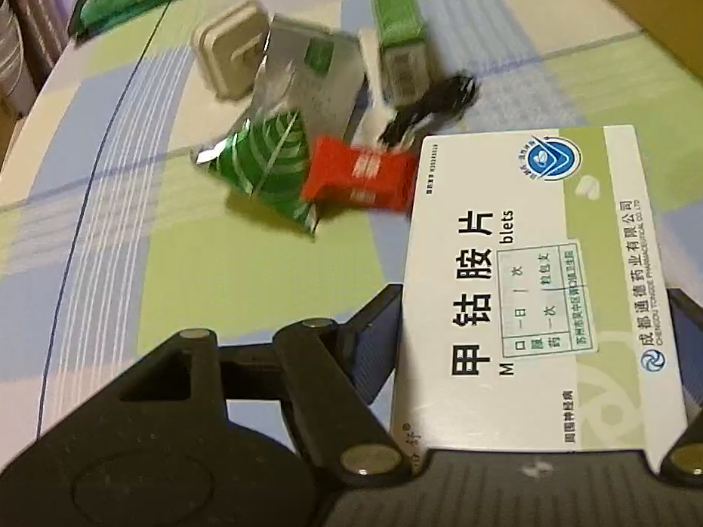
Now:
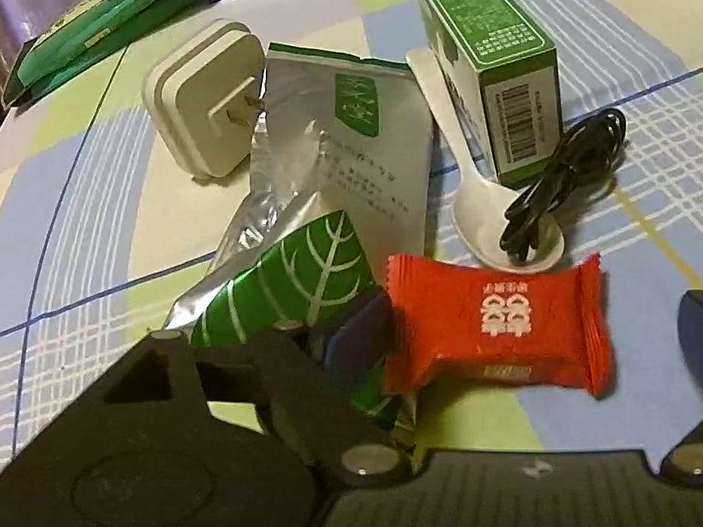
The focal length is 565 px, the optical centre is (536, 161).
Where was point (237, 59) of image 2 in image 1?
[253, 23]
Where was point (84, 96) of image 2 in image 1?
[135, 36]
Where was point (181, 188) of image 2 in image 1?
[207, 102]
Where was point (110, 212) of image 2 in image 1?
[156, 115]
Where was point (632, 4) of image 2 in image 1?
[523, 8]
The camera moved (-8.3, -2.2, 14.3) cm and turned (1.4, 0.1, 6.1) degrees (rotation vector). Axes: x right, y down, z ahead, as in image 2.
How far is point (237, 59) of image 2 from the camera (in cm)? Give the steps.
Match in image 1: (253, 23)
Lens distortion: too large to triangulate
Depth by eye ≈ 23.0 cm
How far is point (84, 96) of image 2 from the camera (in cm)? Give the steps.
Match in image 1: (135, 36)
Lens distortion: too large to triangulate
Depth by eye ≈ 33.8 cm
